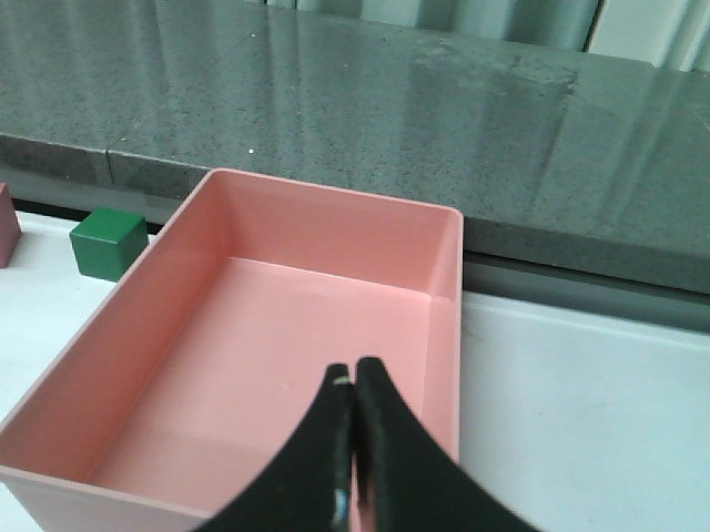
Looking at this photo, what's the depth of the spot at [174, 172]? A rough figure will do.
21 in

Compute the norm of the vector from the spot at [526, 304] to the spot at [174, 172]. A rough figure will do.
15 in

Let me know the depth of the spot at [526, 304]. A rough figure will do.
22 in

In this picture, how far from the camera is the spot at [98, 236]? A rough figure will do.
20 in

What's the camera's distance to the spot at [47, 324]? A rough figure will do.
19 in

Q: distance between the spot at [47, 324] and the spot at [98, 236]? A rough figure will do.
3 in

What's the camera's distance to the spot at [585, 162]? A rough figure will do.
25 in

